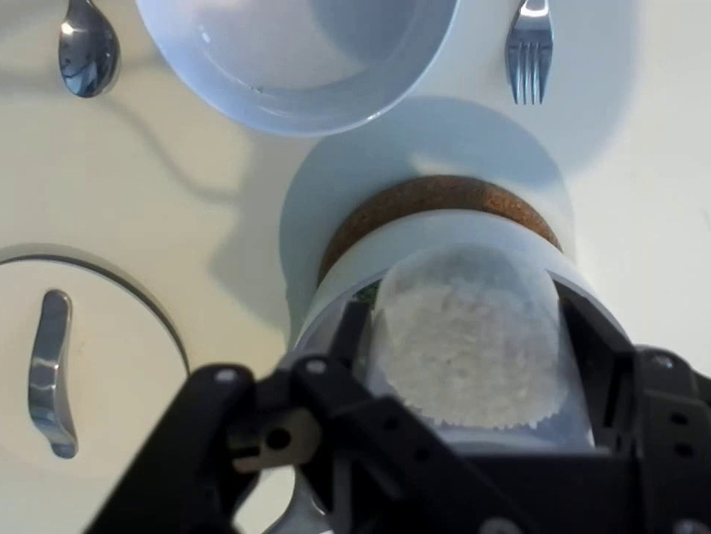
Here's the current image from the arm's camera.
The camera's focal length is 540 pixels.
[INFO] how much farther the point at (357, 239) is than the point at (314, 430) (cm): 26
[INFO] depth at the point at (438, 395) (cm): 13
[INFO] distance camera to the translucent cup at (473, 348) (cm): 14
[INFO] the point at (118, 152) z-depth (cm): 39
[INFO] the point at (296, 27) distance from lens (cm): 34
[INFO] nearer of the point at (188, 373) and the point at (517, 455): point at (517, 455)
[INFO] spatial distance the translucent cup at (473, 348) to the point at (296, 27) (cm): 27
